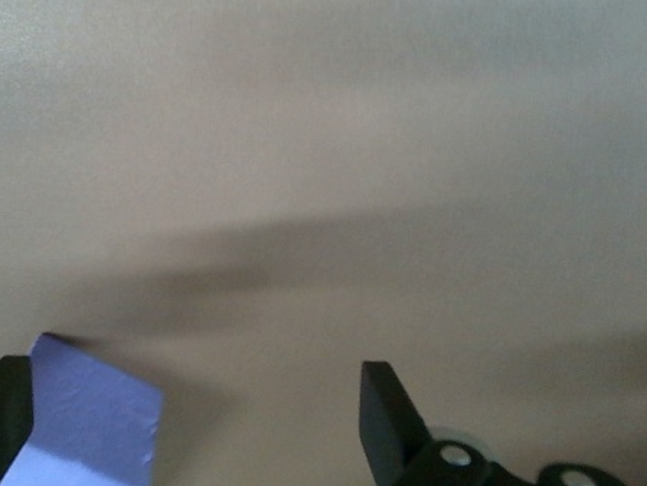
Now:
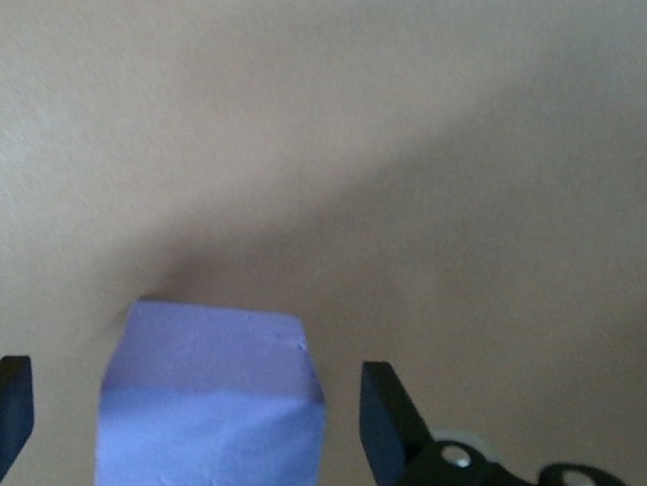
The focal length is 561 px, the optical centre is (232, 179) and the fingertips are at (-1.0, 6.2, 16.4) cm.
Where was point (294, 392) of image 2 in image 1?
[128, 476]
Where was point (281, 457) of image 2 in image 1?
out of view
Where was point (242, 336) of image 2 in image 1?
[110, 403]
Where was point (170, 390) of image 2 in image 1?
[40, 448]
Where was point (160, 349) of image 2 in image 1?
[44, 400]
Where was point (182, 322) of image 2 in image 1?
[70, 371]
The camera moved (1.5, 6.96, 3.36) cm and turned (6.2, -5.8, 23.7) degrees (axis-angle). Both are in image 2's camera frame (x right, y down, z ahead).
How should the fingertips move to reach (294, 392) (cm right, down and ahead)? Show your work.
Match in image 1: (128, 476)
Lens distortion: small
With the camera's turn undone = (128, 476) rotated by (-6.2, 5.8, -23.7) degrees = (328, 563)
Parallax in y = 563 − 392 = 171 px
Pixels from centre = 563 − 179 = 384 px
Depth = (focal length × move down − pixels from centre × move ahead) ÷ parallax = (561 × 6.96 − 384 × 3.36) ÷ 171 = (3904.56 − 1290.24) ÷ 171 = 2614.32 ÷ 171 = 15.3 cm
Right of the camera = (x − centre x) × depth ÷ focal length = (294 − 232) × 15.3 ÷ 561 = 1.7 cm
Down from the camera = (y − centre y) × depth ÷ focal length = (392 − 179) × 15.3 ÷ 561 = 5.8 cm
Offset = (right, down, depth) − fingertips = (1.7, 5.8, 15.3) − (-1.0, 6.2, 16.4) = (2.7, -0.4, -1.1) cm
Would closing now pinch that exact spot? maybe
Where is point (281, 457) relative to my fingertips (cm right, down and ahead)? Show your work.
Match in image 1: out of view, so can't triangulate
Depth by eye ≈ 14.6 cm
Right of the camera = (x − centre x) × depth ÷ focal length = (281 − 232) × 14.6 ÷ 561 = 1.3 cm
Down from the camera = (y − centre y) × depth ÷ focal length = (457 − 179) × 14.6 ÷ 561 = 7.2 cm
Offset = (right, down, depth) − fingertips = (1.3, 7.2, 14.6) − (-1.0, 6.2, 16.4) = (2.3, 1.0, -1.8) cm
Would closing now pinch that exact spot? maybe
